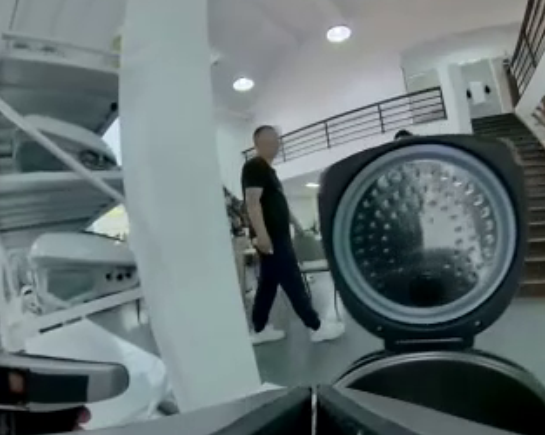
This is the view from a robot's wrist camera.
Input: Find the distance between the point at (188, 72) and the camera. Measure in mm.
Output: 858
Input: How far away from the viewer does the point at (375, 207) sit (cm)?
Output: 32.1
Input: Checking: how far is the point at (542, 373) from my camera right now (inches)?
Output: 30.1
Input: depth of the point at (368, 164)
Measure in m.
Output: 0.310
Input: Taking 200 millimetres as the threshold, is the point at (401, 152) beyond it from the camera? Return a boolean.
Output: true
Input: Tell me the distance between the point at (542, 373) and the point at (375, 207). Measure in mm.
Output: 1536
